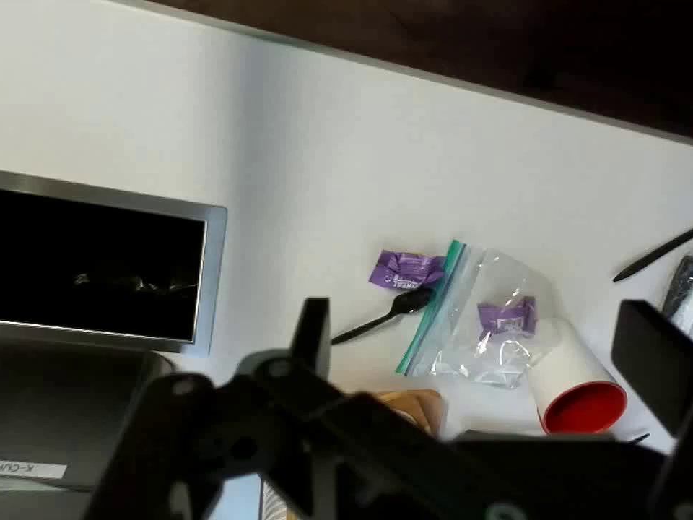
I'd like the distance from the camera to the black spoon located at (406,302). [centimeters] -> 56.0 centimeters.
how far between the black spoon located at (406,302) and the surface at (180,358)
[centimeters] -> 26.1 centimeters.
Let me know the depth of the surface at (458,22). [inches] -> 45.6 inches.
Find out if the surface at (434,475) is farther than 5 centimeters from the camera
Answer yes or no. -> Yes.
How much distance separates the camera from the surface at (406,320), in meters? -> 0.592 meters.
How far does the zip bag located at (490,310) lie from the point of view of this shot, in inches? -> 22.9 inches.
